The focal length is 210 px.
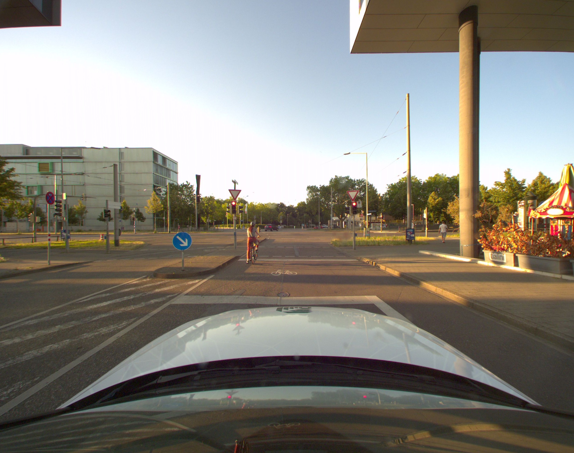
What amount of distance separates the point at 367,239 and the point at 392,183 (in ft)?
200

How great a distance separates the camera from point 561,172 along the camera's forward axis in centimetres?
956

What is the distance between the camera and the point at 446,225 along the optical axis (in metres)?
17.4

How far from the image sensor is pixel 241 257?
10.8m

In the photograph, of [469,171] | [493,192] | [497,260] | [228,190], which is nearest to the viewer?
[497,260]

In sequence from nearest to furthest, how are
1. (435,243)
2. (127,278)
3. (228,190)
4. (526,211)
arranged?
(127,278) < (526,211) < (228,190) < (435,243)

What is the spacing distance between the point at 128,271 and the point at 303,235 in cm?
2467

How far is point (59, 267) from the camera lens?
31.0 ft

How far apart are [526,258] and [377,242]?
10782 millimetres

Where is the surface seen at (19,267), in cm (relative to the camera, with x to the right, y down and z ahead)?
(-1134, 173, 898)

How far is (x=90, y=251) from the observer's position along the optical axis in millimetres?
14976

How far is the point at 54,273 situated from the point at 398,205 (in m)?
63.7

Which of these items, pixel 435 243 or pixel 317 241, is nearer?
pixel 435 243

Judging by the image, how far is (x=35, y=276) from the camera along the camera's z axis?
756 cm

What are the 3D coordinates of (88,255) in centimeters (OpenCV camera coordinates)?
(-1238, 184, 1315)

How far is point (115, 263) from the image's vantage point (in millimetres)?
10210

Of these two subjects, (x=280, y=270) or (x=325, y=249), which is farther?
(x=325, y=249)

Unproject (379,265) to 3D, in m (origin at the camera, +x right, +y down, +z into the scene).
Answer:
(3.37, 1.50, 8.17)

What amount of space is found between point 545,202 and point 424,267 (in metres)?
5.17

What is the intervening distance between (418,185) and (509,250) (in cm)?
6938

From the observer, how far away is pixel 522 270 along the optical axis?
6371 mm

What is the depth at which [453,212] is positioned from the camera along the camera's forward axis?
10.1 metres
